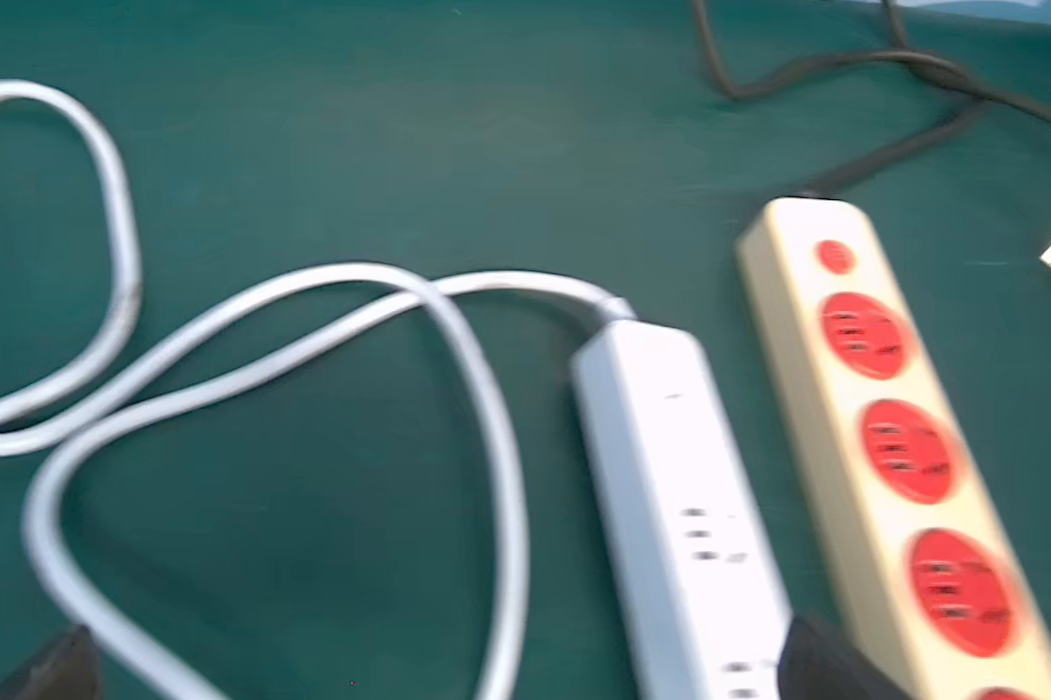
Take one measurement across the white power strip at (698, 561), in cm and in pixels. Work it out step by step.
Physical size: about 5.0 cm
Edges: (615, 579), (769, 546)
Apparent size = sqrt((769 - 615)^2 + (579 - 546)^2) = 157 px
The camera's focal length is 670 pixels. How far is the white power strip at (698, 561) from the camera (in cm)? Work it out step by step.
Distance = focal length * physical size / apparent size = 670 * 5.0 / 157 = 21.3 cm
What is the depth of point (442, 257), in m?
0.296
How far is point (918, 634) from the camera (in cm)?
20.4
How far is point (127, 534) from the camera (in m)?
0.227
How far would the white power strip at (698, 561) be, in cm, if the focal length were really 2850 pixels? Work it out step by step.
Distance = focal length * physical size / apparent size = 2850 * 5.0 / 157 = 90.8 cm
